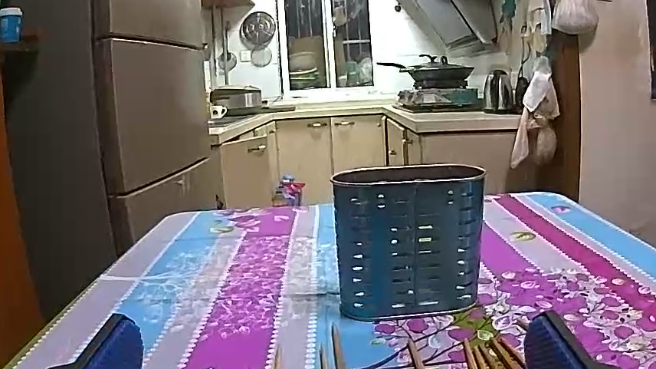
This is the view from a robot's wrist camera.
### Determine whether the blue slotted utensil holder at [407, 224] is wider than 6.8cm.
Yes.

